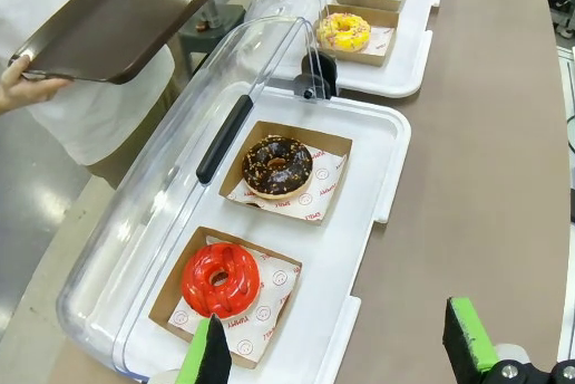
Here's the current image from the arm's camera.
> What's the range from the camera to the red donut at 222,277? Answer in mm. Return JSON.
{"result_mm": 454}
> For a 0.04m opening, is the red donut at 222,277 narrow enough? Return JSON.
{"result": false}
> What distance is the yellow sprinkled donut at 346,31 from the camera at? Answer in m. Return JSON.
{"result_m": 0.657}
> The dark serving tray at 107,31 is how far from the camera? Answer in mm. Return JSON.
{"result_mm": 502}
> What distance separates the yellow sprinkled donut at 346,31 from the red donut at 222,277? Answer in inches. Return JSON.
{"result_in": 18.2}
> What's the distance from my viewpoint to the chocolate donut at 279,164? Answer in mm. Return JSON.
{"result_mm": 525}
